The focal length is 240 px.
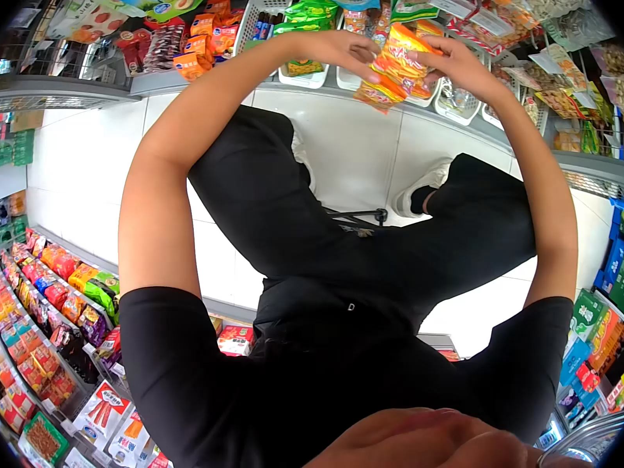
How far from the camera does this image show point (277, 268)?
46.1 centimetres

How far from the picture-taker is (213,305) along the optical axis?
883 mm

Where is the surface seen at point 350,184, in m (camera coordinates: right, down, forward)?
(0.124, -0.160, 0.756)

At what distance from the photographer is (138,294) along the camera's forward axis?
158mm

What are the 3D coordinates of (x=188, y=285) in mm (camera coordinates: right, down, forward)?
(-110, 46, 191)

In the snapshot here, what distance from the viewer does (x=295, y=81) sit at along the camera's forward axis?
1.772ft

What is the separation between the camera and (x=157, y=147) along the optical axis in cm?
19.0

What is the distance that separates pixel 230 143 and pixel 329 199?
0.520 meters

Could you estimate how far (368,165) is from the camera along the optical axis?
0.760 m

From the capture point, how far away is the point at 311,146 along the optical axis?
2.393 ft

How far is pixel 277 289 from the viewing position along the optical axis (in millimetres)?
475

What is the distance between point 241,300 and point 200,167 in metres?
0.772

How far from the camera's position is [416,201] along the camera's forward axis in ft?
2.143

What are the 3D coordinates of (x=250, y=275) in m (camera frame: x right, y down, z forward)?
(-0.242, 0.161, 0.912)

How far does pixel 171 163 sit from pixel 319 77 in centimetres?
54.1
